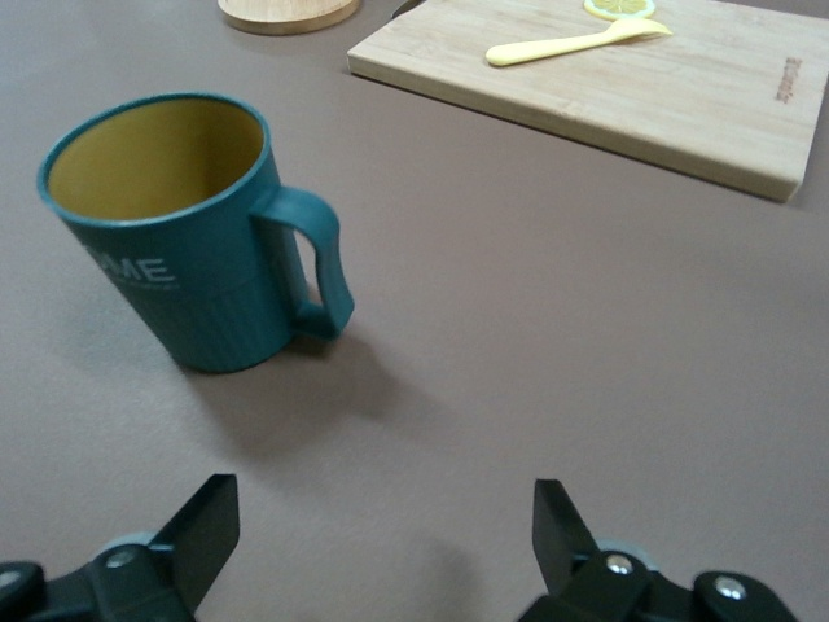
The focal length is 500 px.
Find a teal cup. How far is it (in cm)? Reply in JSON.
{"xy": [165, 187], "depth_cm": 23.3}
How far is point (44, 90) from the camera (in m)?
0.406
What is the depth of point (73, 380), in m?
0.236
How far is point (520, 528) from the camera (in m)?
0.192
